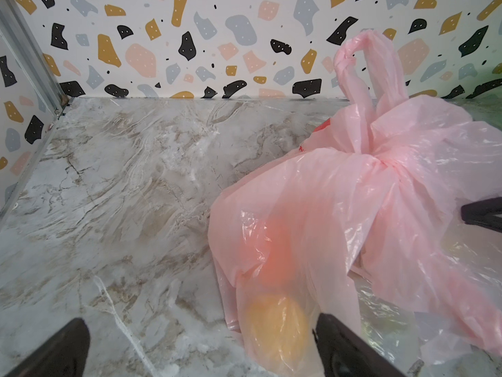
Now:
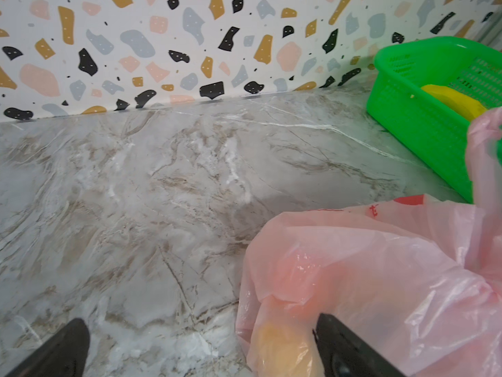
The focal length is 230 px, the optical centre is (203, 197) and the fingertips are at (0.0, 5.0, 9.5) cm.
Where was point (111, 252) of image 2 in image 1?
[187, 236]
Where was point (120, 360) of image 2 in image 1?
[186, 350]
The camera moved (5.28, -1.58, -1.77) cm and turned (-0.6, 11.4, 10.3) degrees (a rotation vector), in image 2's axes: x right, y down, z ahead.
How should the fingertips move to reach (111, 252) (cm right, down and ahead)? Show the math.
Match in image 1: (187, 236)
Lens distortion: small
With the camera's turn undone = (187, 236) rotated by (0.6, -11.4, -10.3) degrees = (147, 241)
Parallax in x = 147 − 111 = 36 px
Pixels from centre = 147 − 203 = -56 px
Depth = (focal length × move right − pixels from centre × move ahead) ÷ parallax = (230 × 5.28 − (-56) × (-1.77)) ÷ 36 = (1214.4 − 99.12) ÷ 36 = 1115.28 ÷ 36 = 31.0 cm
Right of the camera ≈ -12.4 cm
Down from the camera ≈ 6.9 cm
Offset = (right, down, depth) − fingertips = (-12.4, 6.9, 31.0) − (0.0, 5.0, 9.5) = (-12.4, 1.9, 21.5) cm
Between the fingers? no
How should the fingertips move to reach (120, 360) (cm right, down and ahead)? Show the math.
Match in image 1: (186, 350)
Lens distortion: small
With the camera's turn undone = (186, 350) rotated by (0.6, -11.4, -10.3) degrees = (168, 355)
Parallax in x = 168 − 120 = 48 px
Pixels from centre = 168 − 203 = -35 px
Depth = (focal length × move right − pixels from centre × move ahead) ÷ parallax = (230 × 5.28 − (-35) × (-1.77)) ÷ 48 = (1214.4 − 61.95) ÷ 48 = 1152.45 ÷ 48 = 24.0 cm
Right of the camera ≈ -8.7 cm
Down from the camera ≈ 15.9 cm
Offset = (right, down, depth) − fingertips = (-8.7, 15.9, 24.0) − (0.0, 5.0, 9.5) = (-8.7, 10.9, 14.5) cm
Between the fingers? no
